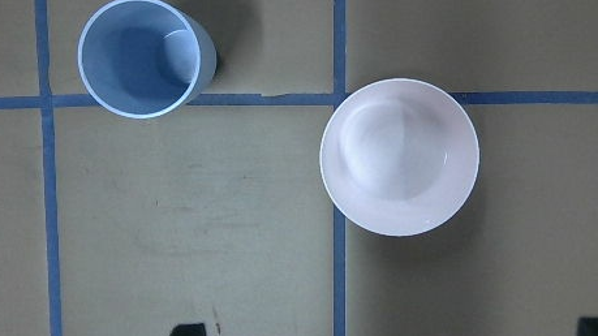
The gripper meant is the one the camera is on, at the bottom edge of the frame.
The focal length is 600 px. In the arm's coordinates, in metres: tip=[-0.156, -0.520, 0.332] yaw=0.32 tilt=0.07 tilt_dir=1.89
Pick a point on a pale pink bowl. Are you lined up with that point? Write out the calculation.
Pale pink bowl: at (400, 154)
Going straight down, the gripper lands at: (359, 169)
Gap right in the picture ≈ 0.033 m
Gap up in the picture ≈ 0.012 m
Picture right, in the arm's axes = (cos(yaw), sin(yaw)) = (cos(0.32), sin(0.32)) = (0.949, 0.315)
Picture up, in the arm's axes = (-sin(yaw), cos(yaw)) = (-0.315, 0.949)
Move = gap right × picture right + gap up × picture up = 0.033 × (0.949, 0.315) + 0.012 × (-0.315, 0.949) = (0.028, 0.022) m
New position = tip + move = (-0.156, -0.520) + (0.028, 0.022) = (-0.128, -0.498) m
Length of the move = √(0.028² + 0.022²) = 0.036 m
Lined up (within 0.02 m)? 0.036 ≥ 0.02, so no
